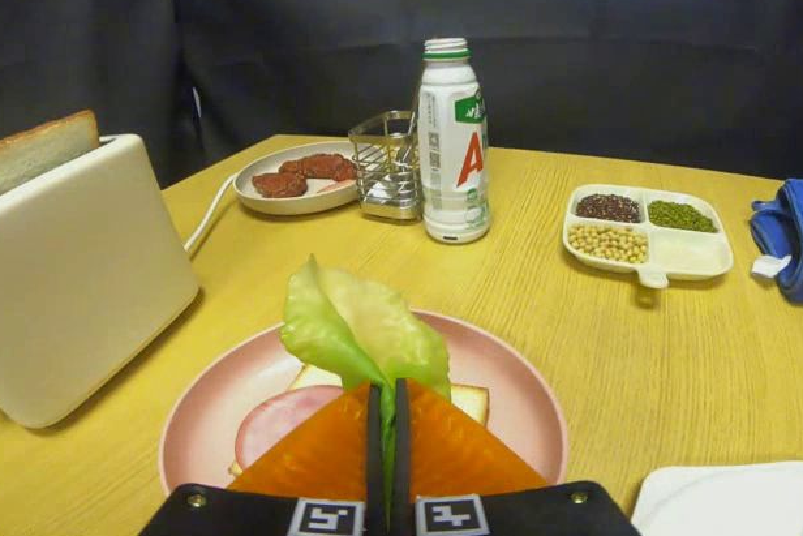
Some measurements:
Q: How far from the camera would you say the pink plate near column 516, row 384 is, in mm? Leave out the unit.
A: 206
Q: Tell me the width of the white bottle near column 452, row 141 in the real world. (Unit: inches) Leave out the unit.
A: 2.3
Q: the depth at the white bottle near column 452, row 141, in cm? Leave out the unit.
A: 34.0
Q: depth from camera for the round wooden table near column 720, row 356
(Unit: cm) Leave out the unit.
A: 21.1
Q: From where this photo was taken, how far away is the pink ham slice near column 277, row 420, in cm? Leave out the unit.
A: 19.6
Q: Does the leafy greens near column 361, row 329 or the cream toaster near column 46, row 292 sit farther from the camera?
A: cream toaster
